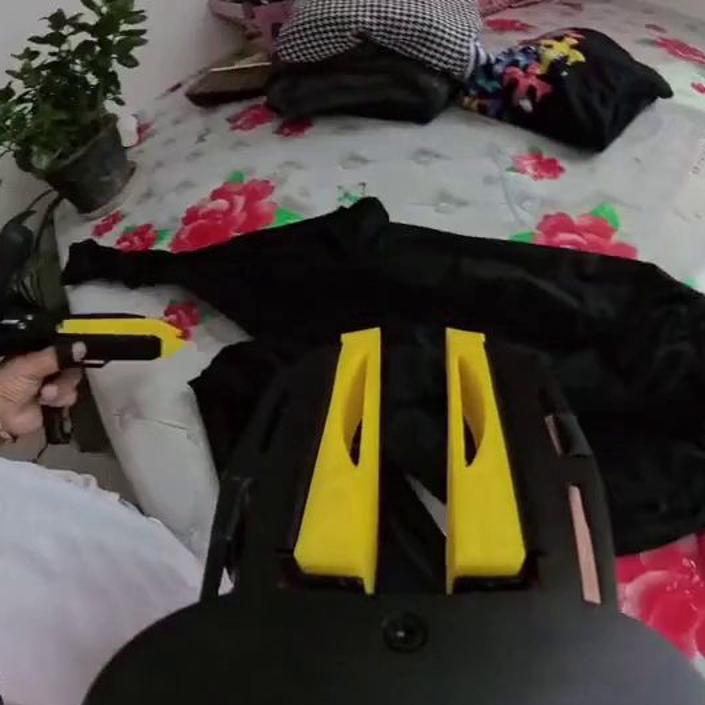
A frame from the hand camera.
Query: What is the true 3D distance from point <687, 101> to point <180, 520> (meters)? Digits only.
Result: 1.508
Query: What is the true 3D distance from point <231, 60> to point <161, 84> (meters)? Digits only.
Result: 0.332
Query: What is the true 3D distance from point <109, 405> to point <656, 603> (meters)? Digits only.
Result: 0.851
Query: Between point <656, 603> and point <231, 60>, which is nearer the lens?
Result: point <656, 603>
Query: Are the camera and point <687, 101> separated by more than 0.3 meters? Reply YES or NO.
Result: YES
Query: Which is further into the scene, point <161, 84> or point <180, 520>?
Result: point <161, 84>
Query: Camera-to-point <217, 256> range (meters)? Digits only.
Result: 0.618
